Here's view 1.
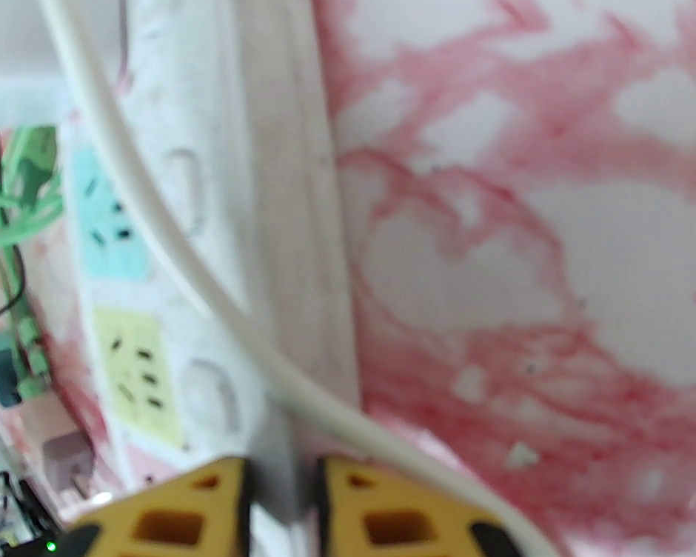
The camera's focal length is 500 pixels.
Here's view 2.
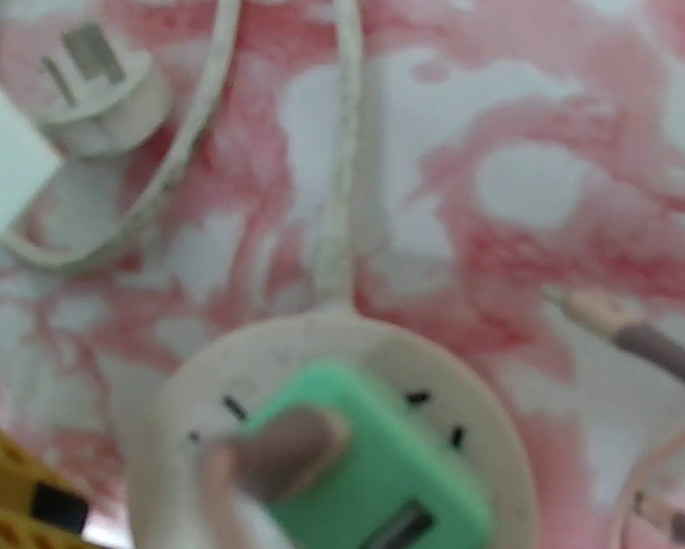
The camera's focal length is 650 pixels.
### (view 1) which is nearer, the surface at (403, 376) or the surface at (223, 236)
The surface at (223, 236) is in front.

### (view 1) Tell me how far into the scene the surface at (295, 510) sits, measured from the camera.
Its depth is about 8.9 cm.

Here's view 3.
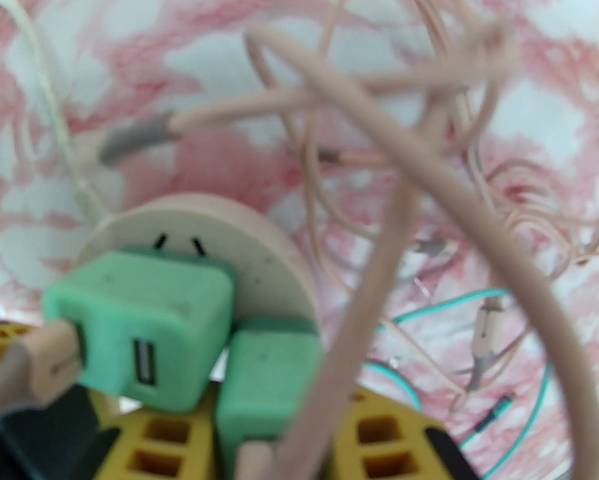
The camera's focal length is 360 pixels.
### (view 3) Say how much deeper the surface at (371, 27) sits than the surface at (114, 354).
About 6.6 cm further away.

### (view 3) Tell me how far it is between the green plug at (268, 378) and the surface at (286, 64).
I'd say 11.4 cm.

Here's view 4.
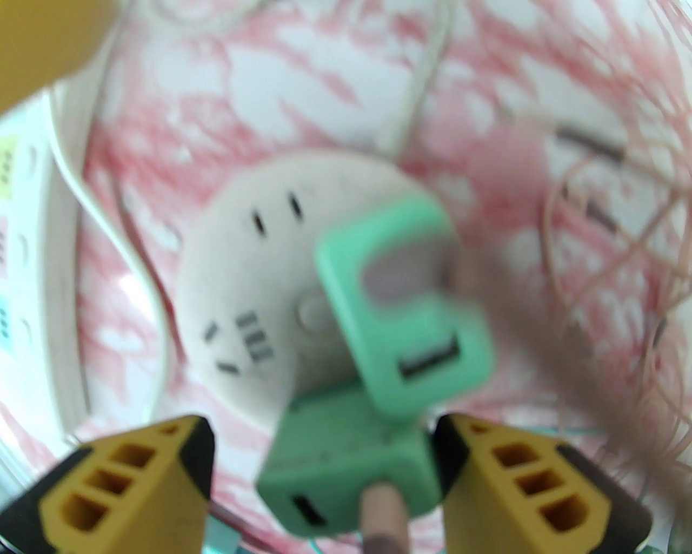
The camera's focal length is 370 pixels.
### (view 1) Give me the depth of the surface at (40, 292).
22.6 cm, roughly.

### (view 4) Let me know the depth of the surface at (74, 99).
Around 12.3 cm.

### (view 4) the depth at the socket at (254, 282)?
I'd say 11.2 cm.

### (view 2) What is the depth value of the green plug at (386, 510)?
Maybe 11.3 cm.

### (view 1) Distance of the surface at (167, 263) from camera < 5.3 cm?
no

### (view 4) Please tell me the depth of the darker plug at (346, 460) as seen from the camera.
6.5 cm or so.

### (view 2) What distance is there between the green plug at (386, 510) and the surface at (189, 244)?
Just about 10.3 cm.

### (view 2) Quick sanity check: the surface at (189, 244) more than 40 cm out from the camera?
no

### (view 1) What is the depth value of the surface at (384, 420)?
About 11.0 cm from the camera.

